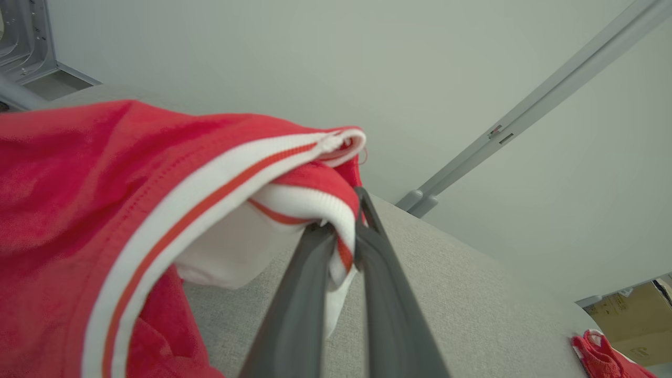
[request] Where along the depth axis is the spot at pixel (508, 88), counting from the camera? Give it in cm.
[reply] 49.3 cm.
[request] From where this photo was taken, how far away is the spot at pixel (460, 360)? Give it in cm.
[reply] 25.9 cm.
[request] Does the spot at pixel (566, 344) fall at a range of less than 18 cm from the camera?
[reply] Nope.
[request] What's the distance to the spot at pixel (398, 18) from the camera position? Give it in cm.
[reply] 42.8 cm.
